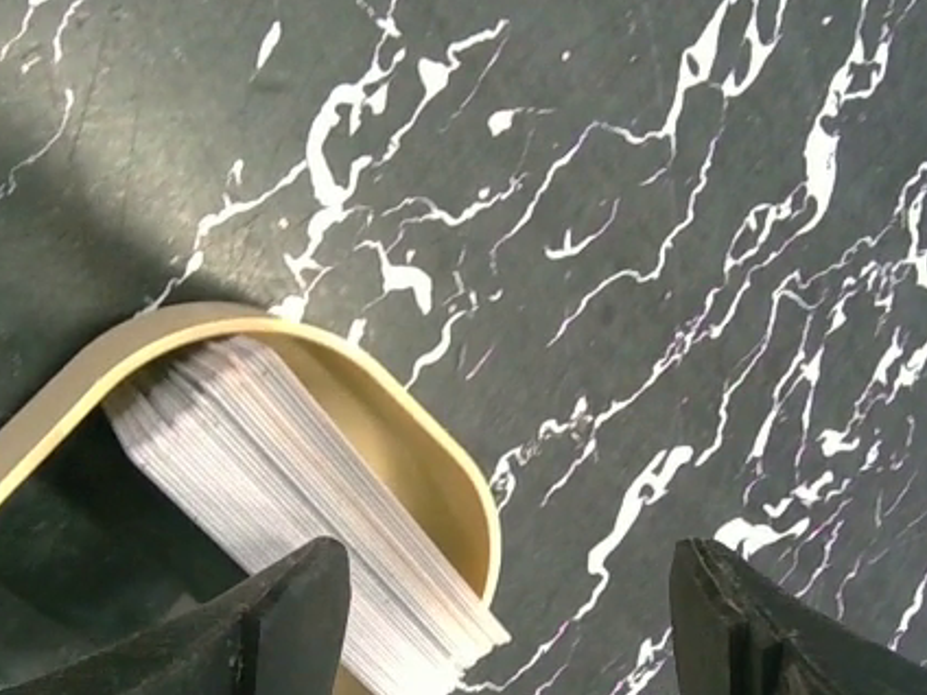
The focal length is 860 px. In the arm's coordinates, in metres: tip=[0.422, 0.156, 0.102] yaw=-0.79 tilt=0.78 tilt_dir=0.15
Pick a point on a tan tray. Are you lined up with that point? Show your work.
Tan tray: at (438, 484)
Where the gripper would land if it went straight down: (378, 464)
Gap right in the image: about 0.012 m
Gap up in the image: about -0.005 m
Image right, in the arm's axes = (cos(yaw), sin(yaw)) = (cos(-0.79), sin(-0.79)) = (0.704, -0.710)
Image up, in the arm's axes = (-sin(yaw), cos(yaw)) = (0.710, 0.704)
Move = gap right * image right + gap up * image up = 0.012 * (0.704, -0.710) + (-0.005) * (0.710, 0.704) = (0.005, -0.012) m
Goal = tip + move = (0.422, 0.156) + (0.005, -0.012) = (0.427, 0.144) m
Distance to move = sqrt(0.005^2 + (-0.012)^2) = 0.013 m
Lined up (within 0.02 m)? 0.013 < 0.02, so yes
